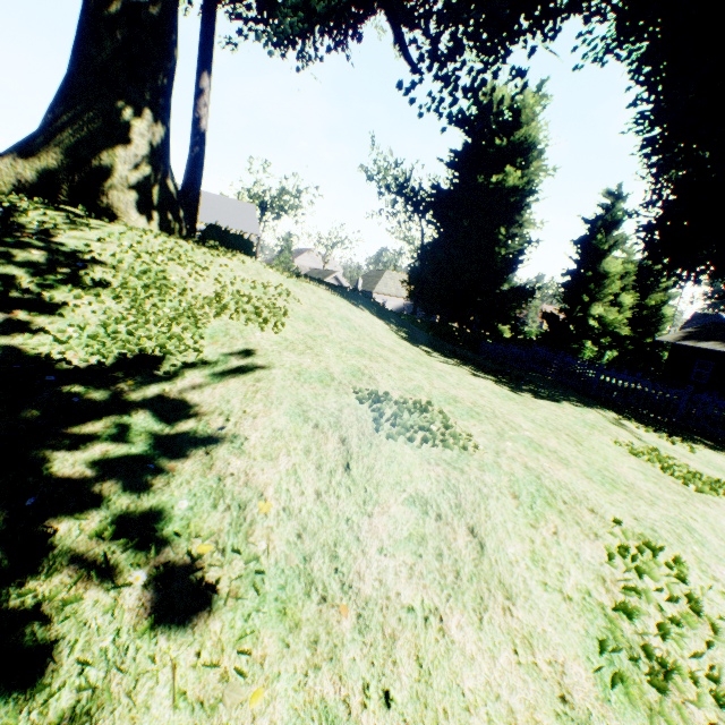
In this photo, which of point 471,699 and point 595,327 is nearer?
point 471,699

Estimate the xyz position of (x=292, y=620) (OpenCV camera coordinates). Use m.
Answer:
(-0.44, 1.64, 2.31)

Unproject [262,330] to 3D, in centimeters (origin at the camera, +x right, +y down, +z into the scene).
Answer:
(-173, -56, 625)

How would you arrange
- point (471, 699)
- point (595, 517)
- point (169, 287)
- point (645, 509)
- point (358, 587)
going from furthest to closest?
point (169, 287) > point (645, 509) > point (595, 517) > point (358, 587) > point (471, 699)

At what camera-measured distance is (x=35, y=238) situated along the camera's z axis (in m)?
6.46

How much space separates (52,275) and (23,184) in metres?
4.65

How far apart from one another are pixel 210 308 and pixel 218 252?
4.33m

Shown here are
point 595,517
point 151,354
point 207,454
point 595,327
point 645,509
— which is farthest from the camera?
point 595,327

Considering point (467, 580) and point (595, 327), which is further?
point (595, 327)

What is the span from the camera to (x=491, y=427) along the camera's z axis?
4867 mm

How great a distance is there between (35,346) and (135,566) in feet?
11.5

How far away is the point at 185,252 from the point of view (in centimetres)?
835

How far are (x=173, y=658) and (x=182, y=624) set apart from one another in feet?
0.53

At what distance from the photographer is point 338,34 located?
15.2 m

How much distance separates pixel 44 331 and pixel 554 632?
6.14 metres

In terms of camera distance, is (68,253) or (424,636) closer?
(424,636)

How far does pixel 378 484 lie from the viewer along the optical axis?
330 centimetres

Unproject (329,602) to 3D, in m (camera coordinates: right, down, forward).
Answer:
(-0.23, 1.63, 2.47)

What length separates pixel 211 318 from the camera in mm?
5977

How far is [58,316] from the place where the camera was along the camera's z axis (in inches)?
196

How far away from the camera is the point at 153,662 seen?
1933 millimetres

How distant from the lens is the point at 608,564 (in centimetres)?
294

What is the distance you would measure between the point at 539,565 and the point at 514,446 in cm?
172
